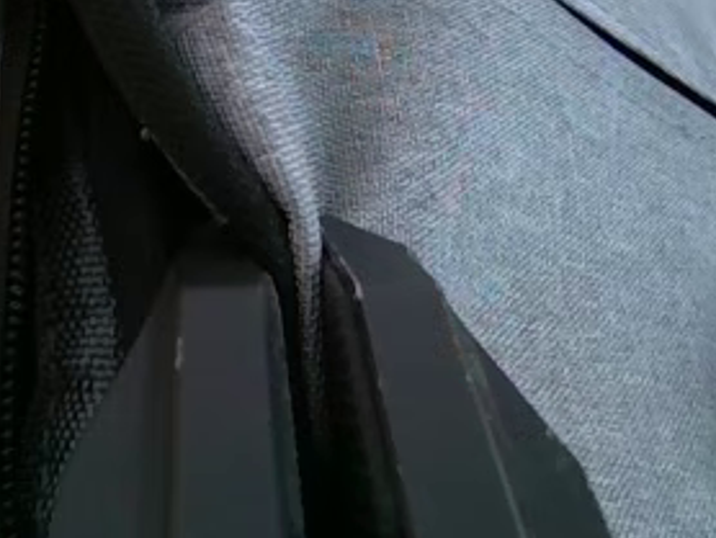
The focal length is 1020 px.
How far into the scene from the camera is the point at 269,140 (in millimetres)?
94

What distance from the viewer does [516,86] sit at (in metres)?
0.135

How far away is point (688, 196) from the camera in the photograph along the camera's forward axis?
0.571ft

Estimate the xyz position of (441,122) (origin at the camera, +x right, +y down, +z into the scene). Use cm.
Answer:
(0.9, -1.7, 11.9)

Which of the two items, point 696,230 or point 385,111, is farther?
point 696,230

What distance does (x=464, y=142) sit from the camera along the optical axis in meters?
0.120

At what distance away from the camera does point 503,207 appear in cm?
12.1

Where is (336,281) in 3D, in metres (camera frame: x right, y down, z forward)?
(-0.002, 0.001, 0.083)

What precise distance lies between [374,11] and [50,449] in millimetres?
63

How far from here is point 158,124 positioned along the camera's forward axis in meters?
0.092

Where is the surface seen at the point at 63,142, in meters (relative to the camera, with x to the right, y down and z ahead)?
(-0.031, -0.013, 0.102)

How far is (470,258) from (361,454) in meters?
0.047

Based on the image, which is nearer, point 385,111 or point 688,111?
point 385,111

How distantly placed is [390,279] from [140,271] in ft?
0.077

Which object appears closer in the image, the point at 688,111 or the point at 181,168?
the point at 181,168

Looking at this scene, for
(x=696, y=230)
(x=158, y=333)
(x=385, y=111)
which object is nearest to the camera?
(x=158, y=333)

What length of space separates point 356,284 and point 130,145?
30mm

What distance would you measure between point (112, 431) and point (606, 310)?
0.265ft

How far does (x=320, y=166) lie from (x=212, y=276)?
29mm

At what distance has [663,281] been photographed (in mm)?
150

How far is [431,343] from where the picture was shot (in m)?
0.076

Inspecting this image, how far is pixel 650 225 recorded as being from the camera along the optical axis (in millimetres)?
154

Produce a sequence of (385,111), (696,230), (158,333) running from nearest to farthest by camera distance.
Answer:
(158,333), (385,111), (696,230)
